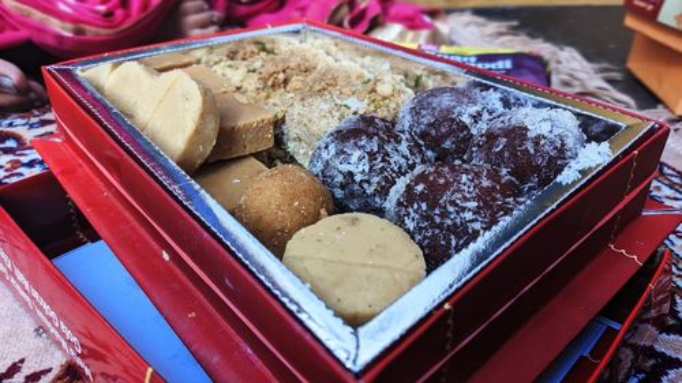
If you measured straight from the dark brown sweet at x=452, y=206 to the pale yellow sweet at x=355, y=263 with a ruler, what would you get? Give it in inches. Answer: 1.8 inches
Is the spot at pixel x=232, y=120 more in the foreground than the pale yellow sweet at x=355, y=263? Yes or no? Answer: No
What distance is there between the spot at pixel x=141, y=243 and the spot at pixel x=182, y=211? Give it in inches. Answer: 1.8 inches
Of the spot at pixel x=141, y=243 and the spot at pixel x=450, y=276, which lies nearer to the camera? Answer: The spot at pixel x=450, y=276
